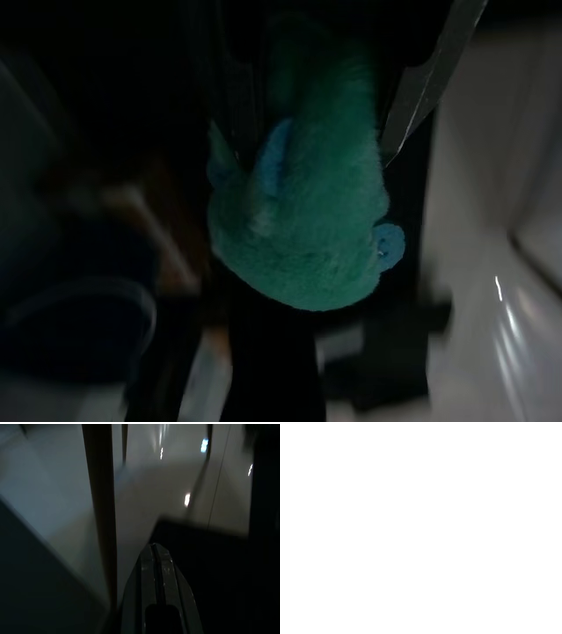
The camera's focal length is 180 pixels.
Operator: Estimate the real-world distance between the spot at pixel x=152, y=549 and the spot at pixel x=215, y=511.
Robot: That's roughly 87.7 centimeters.
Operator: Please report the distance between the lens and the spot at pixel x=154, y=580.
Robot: 7.7 centimeters, roughly.
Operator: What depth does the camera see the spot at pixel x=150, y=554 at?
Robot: Its depth is about 9.4 centimeters.
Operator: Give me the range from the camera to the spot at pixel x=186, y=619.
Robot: I'd estimate 6.5 centimeters.
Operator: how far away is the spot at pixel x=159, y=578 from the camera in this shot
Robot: 7.7 centimeters.
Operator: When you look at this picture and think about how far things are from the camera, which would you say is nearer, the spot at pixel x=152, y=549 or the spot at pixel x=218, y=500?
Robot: It looks like the spot at pixel x=152, y=549 is nearer.
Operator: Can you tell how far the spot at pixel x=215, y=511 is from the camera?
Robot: Looks like 88.4 centimeters.
